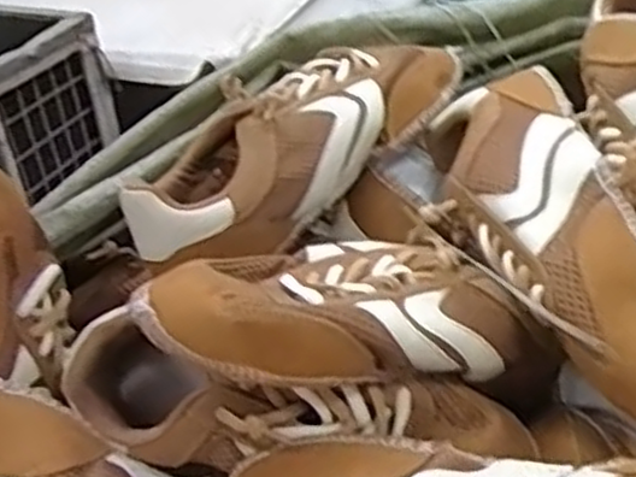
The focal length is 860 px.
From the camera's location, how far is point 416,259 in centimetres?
40.7

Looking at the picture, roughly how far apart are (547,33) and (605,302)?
32.3 cm

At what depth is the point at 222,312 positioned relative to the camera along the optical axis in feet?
1.170

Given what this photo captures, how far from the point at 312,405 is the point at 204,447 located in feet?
0.181

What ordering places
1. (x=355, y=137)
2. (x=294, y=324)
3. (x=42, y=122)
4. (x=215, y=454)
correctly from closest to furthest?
(x=294, y=324) → (x=215, y=454) → (x=355, y=137) → (x=42, y=122)

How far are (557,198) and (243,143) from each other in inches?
6.63

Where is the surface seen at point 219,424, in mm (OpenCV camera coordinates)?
(-44, 83, 386)

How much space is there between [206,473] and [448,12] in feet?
1.187

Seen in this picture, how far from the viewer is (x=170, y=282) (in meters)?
0.369

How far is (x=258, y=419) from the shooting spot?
0.374 metres

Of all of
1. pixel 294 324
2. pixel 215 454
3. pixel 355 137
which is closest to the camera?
pixel 294 324

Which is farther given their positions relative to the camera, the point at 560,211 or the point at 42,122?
the point at 42,122

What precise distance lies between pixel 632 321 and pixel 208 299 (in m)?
0.178

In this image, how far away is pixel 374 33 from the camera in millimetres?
594

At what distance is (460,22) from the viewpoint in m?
0.607

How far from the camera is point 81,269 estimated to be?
0.510 metres

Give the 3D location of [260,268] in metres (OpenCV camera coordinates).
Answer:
(-0.027, 0.014, 0.403)

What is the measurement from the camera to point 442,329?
37.7cm

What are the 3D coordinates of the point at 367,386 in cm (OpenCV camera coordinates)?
(2.2, 6.6, 38.1)

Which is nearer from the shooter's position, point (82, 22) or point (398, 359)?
point (398, 359)

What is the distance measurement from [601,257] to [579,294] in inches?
0.74

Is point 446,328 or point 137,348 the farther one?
point 137,348

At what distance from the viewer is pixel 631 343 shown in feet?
1.160
